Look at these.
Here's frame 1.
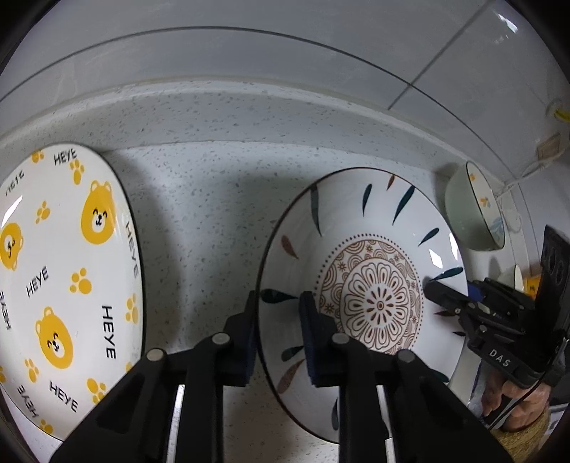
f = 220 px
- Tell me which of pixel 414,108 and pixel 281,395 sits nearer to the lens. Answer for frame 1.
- Pixel 281,395.
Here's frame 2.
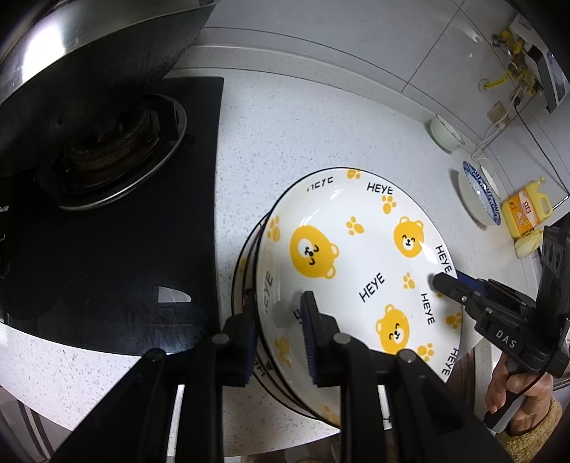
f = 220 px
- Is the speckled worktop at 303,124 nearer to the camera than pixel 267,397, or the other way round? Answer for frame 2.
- Pixel 267,397.
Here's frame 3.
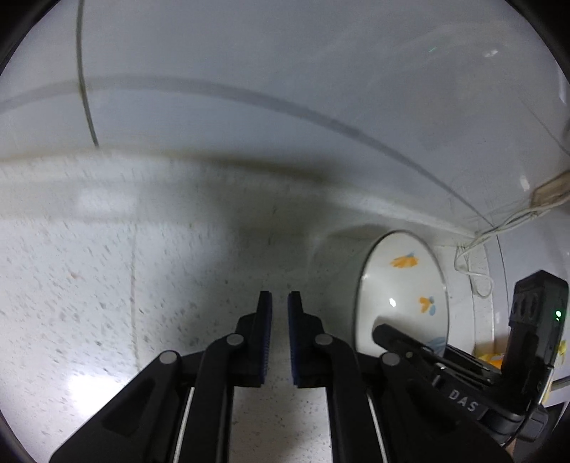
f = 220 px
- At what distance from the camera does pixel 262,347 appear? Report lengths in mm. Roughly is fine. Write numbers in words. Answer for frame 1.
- Ninety-seven millimetres.
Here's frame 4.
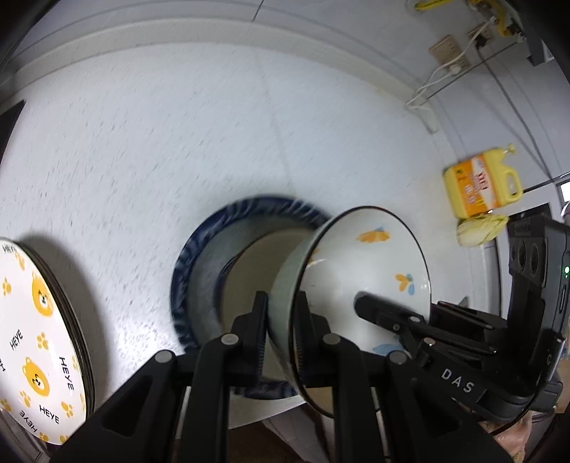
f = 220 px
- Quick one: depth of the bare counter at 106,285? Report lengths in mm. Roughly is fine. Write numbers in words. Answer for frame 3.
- One hundred eight millimetres.
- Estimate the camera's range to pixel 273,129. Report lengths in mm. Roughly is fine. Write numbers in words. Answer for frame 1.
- One hundred fifty-four millimetres.
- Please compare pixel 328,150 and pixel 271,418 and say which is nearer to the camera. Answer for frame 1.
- Pixel 271,418.
